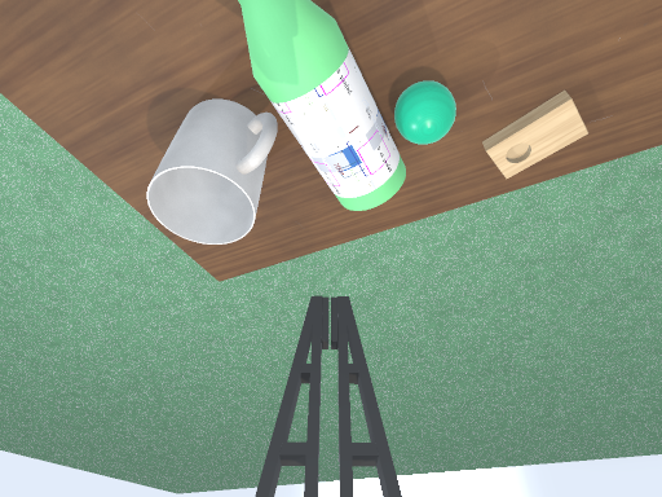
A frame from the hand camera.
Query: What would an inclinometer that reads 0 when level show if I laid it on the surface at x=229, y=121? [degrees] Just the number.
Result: 89
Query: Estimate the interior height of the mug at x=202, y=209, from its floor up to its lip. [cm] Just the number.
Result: 8.3
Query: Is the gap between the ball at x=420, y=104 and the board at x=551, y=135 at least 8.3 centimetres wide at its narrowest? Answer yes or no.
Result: No
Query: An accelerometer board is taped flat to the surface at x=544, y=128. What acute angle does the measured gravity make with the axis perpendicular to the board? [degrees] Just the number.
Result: 0
